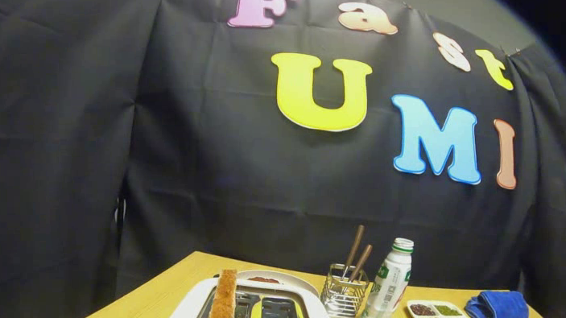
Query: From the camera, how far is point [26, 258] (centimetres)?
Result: 38.8 centimetres
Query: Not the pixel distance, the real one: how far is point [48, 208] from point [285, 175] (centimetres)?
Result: 69.5 centimetres
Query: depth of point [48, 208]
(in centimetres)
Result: 48.9 centimetres
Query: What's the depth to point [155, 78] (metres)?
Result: 0.863 metres
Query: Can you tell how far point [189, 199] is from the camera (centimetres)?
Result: 79.4 centimetres
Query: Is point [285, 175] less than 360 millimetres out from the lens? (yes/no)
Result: no
